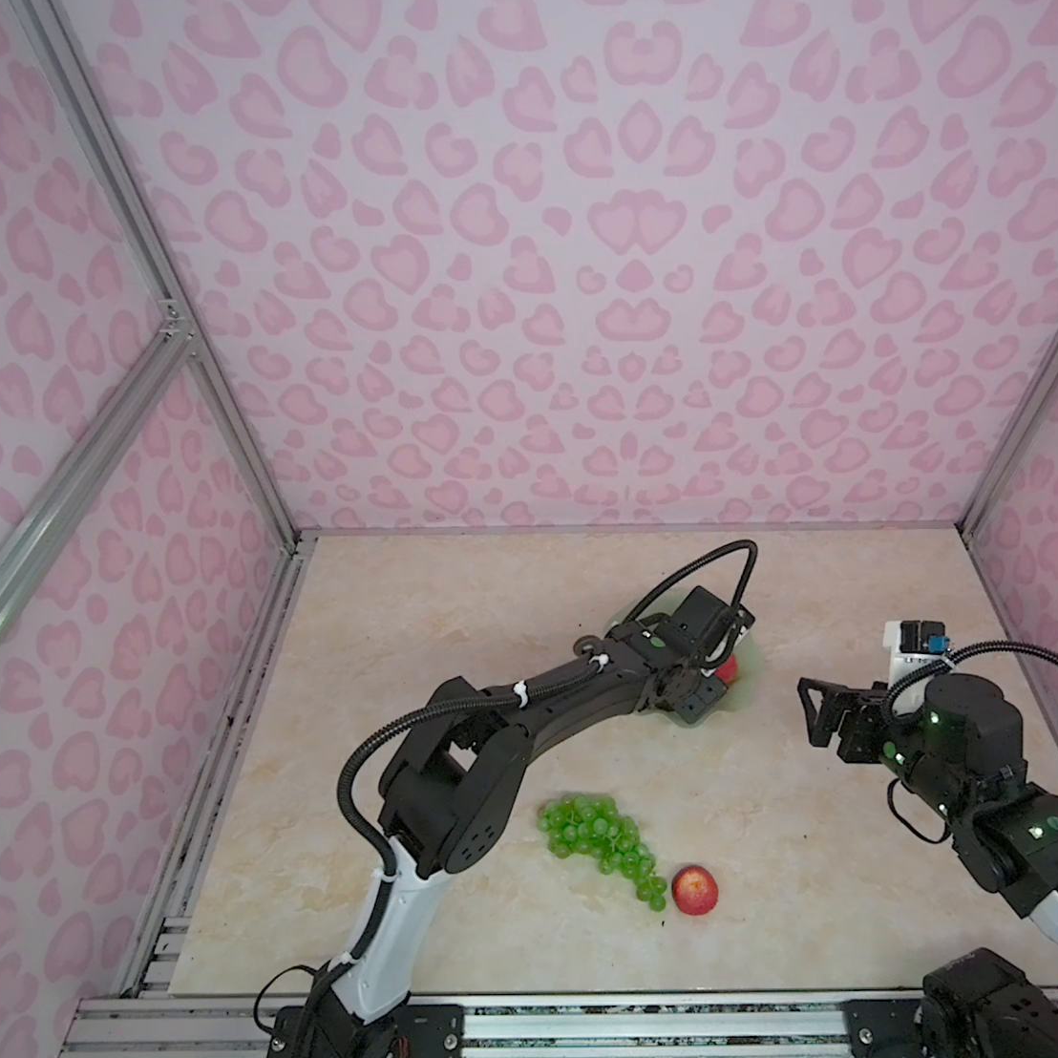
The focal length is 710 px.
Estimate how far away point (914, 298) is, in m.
0.962
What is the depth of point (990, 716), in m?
0.541
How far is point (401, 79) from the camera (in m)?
0.776
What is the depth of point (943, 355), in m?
1.027
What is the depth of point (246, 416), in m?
1.089
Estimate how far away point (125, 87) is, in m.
0.765
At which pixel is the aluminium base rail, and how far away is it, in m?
(105, 1047), 0.767 m
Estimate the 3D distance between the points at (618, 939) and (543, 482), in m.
0.700
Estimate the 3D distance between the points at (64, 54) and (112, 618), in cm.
58.8
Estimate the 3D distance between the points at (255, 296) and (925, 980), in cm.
112.0
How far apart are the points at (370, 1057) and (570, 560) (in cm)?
73.6
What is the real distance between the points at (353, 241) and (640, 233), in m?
0.362
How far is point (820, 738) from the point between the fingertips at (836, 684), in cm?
9.6
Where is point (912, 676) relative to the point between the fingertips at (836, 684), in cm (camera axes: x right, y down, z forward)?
1.9, -2.5, -13.9
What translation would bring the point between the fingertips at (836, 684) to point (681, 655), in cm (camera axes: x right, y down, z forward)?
-17.6, -3.7, -6.5
